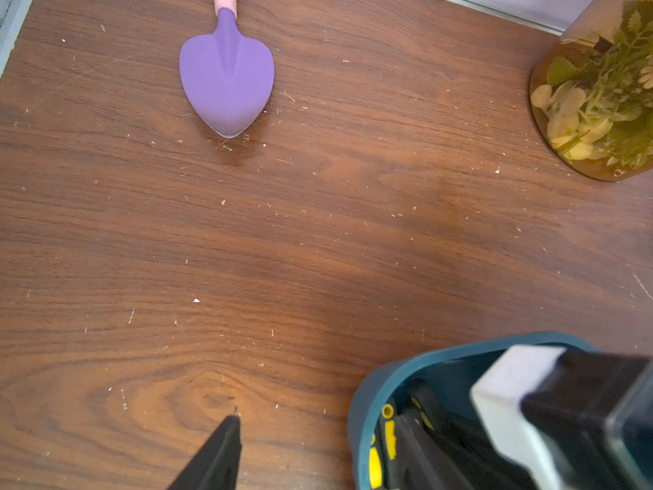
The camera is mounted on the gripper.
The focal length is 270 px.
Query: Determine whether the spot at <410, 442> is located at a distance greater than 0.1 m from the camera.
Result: nope
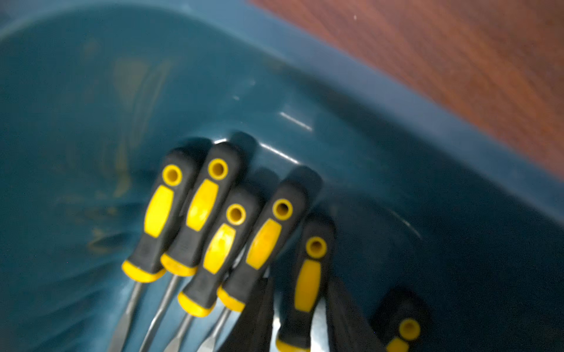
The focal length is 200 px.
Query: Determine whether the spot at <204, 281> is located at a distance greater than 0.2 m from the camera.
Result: nope
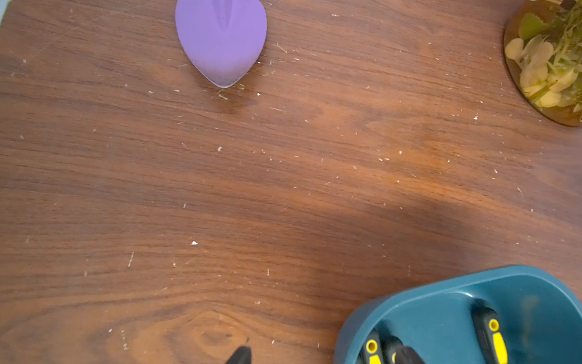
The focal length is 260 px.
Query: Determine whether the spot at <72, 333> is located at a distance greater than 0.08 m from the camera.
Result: yep
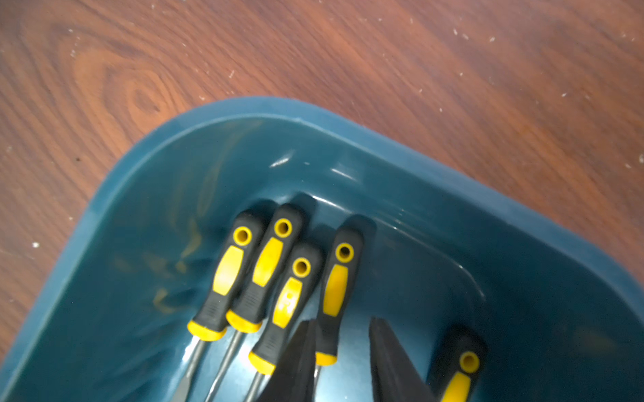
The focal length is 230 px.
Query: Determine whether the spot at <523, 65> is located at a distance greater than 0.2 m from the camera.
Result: nope
